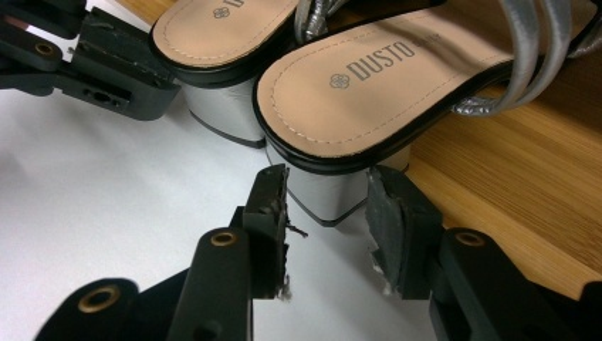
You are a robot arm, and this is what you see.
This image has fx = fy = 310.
The camera depth at the point at x=179, y=127 is 18.2 cm.
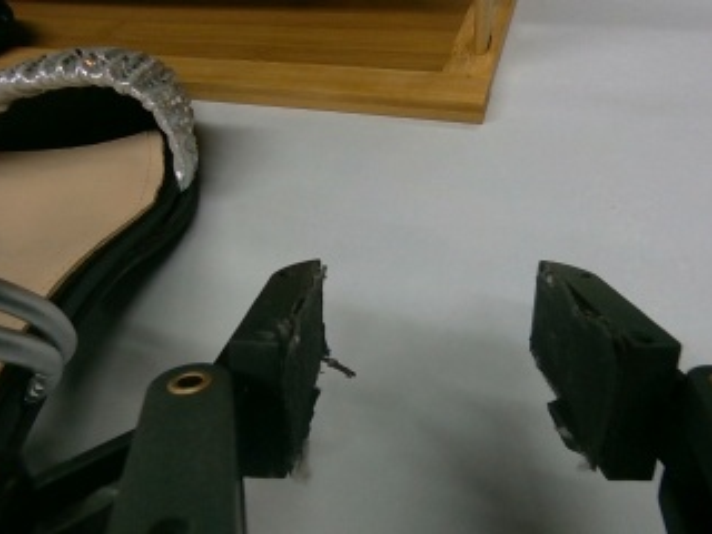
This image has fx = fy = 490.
The camera depth at the point at x=668, y=161 is 16.4 cm.
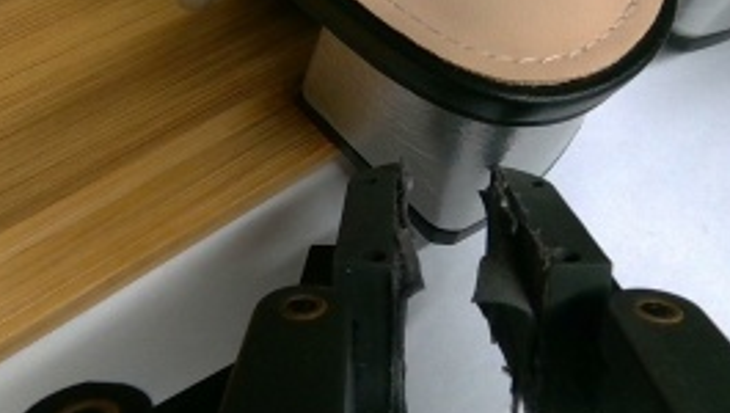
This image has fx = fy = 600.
The camera depth at the point at x=544, y=139 is 9.3 cm.
